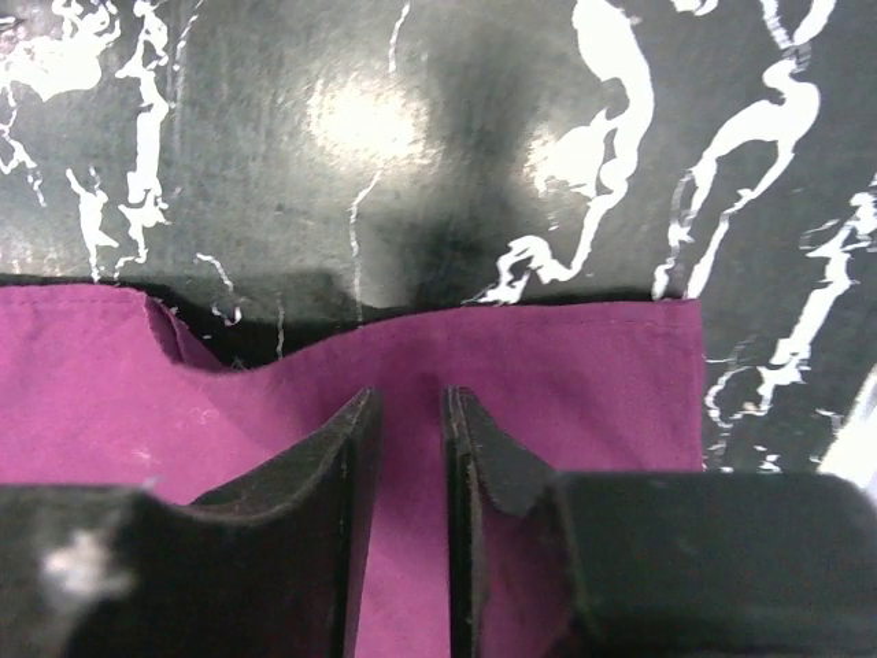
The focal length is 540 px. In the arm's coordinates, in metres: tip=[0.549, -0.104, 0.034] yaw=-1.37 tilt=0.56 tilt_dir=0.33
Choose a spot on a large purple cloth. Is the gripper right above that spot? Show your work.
Large purple cloth: pixel (114, 396)
Spot straight below the gripper: (413, 381)
Error right in the image ≈ -0.096 m
Error up in the image ≈ -0.011 m
Image right, in the arm's axes = (cos(yaw), sin(yaw)) = (cos(-1.37), sin(-1.37)) = (0.199, -0.980)
Image up, in the arm's axes = (-sin(yaw), cos(yaw)) = (0.980, 0.199)
Move = error right · image right + error up · image up = -0.096 · (0.199, -0.980) + (-0.011) · (0.980, 0.199) = (-0.030, 0.092) m
Goal = tip + move = (0.549, -0.104) + (-0.030, 0.092) = (0.519, -0.012) m
Distance to move = √((-0.030)² + 0.092²) = 0.097 m
Lined up (within 0.02 m)? 0.097 ≥ 0.02, so no
